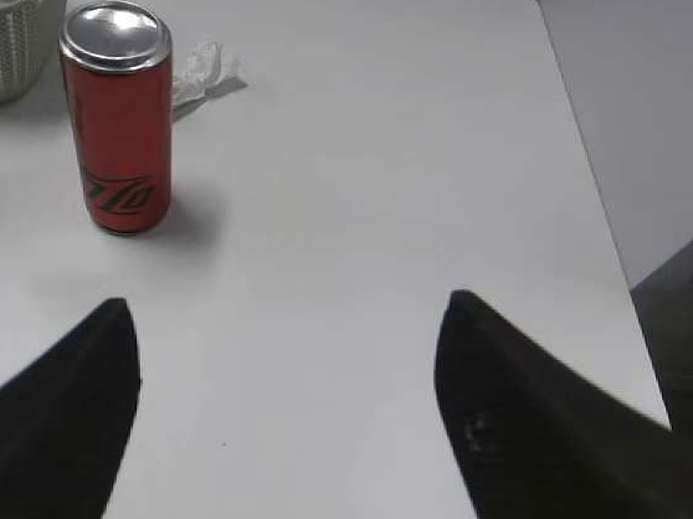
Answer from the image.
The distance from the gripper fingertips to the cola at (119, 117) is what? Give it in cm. 22.5 centimeters
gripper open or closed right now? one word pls Open
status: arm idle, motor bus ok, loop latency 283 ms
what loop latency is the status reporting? 283 ms
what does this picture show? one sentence A wrist-camera view of a white table with a red can standing on it and two dark gripper fingers in the foreground.
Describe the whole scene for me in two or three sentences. A red can stands upright on a white tabletop toward the upper left, with a crumpled white wrapper or tissue behind it and part of a light woven-looking container at the corner. Two dark gripper fingers reach in from the bottom with nothing between them. The rest of the table is mostly clear, and a grey surface shows past its right edge.
